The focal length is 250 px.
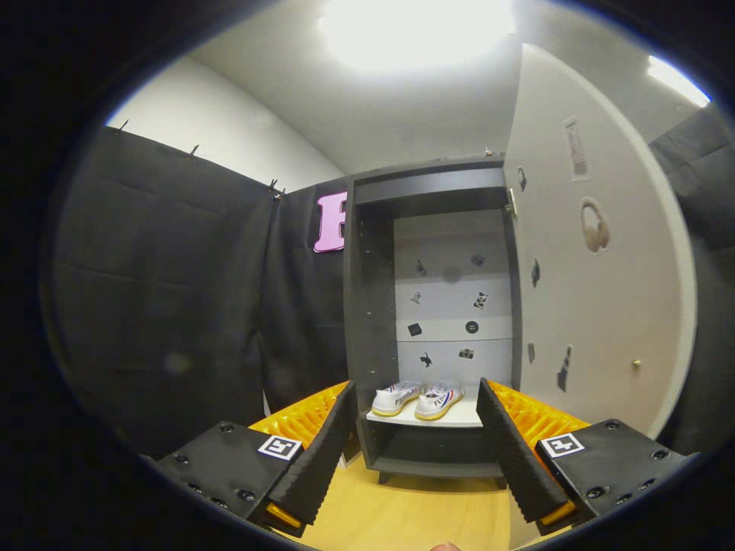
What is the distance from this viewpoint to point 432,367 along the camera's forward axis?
664 mm

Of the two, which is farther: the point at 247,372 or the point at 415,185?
the point at 247,372

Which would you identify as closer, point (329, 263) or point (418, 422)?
point (418, 422)

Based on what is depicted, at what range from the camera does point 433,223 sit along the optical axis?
29.37 inches

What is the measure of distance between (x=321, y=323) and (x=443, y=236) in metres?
0.63

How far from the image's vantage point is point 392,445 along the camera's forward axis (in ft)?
1.83

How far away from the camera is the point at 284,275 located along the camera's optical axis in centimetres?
114.0

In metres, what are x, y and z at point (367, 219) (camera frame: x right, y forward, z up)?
(-0.003, 0.621, 0.162)

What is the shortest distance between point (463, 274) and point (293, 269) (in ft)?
2.54

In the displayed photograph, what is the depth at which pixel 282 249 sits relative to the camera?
118.8cm

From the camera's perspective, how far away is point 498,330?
611mm

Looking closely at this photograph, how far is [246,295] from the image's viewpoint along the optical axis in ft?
3.42

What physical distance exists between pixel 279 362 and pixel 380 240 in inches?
31.42

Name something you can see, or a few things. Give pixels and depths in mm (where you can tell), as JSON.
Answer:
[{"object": "shoe cabinet", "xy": [430, 321], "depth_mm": 694}, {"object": "cabinet door", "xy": [599, 268]}, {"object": "bright light", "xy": [416, 30]}, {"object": "light flat shelf", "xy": [461, 416], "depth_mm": 414}, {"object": "shoes", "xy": [426, 401], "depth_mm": 434}]

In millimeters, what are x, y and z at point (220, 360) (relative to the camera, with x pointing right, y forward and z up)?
(-622, 836, -373)

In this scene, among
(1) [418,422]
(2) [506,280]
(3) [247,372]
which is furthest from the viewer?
(3) [247,372]

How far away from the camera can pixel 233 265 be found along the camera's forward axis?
1017mm

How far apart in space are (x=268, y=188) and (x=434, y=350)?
4.071 ft
